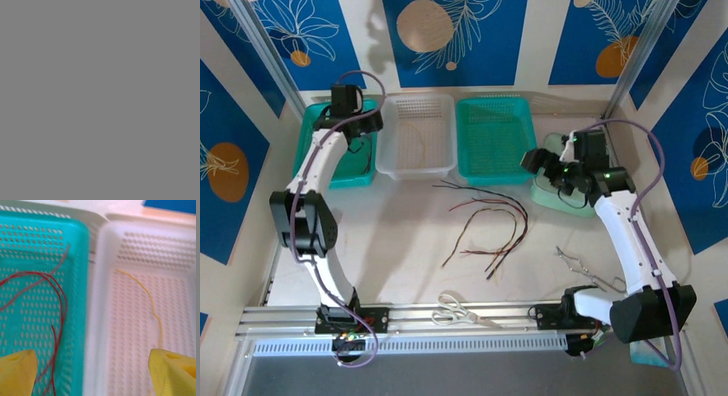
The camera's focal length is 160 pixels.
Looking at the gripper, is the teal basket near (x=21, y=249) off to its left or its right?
Left
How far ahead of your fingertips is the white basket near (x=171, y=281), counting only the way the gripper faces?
Approximately 0.275 m
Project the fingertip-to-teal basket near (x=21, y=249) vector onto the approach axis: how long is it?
Approximately 0.265 m
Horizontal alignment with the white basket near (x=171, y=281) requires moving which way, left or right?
Right
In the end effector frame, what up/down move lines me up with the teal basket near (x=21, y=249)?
Up: 0.020 m
